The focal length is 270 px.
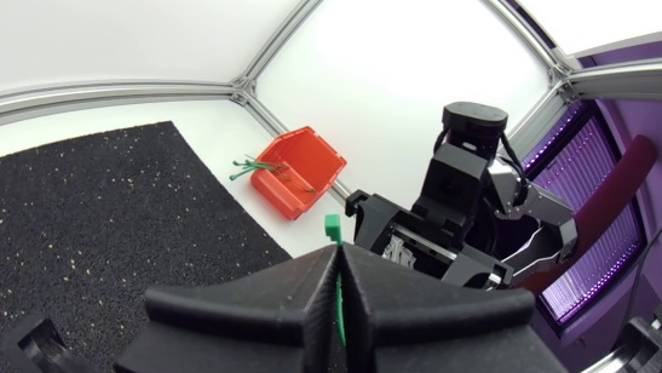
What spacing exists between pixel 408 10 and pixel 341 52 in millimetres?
237

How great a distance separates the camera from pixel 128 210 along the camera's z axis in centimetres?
30.2

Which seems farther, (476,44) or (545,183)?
(545,183)

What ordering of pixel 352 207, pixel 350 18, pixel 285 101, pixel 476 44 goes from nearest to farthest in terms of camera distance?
pixel 352 207 < pixel 476 44 < pixel 350 18 < pixel 285 101

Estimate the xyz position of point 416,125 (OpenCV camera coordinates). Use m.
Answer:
(0.243, -0.172, 0.736)

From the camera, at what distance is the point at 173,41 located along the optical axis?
466 millimetres

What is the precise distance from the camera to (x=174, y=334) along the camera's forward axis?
0.118ft

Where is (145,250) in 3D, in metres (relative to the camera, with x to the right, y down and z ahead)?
(-0.237, 0.083, 0.287)

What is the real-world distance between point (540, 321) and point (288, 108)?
3516 millimetres

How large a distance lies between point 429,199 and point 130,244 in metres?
0.345

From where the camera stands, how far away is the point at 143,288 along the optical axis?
9.86 inches

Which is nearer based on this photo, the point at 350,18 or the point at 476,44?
the point at 476,44

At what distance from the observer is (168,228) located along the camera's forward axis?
339 mm

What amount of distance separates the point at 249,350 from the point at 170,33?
0.618 meters

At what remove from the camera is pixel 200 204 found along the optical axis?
16.40 inches

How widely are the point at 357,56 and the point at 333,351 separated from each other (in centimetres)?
72.7

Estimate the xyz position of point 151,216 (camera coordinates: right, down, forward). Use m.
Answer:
(-0.253, 0.044, 0.328)

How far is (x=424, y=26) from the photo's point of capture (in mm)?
648

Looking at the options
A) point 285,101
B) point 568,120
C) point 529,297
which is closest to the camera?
point 529,297

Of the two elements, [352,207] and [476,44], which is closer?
[352,207]

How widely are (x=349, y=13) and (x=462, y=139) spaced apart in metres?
0.660

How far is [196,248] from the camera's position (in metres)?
0.352

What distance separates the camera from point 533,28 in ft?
1.717
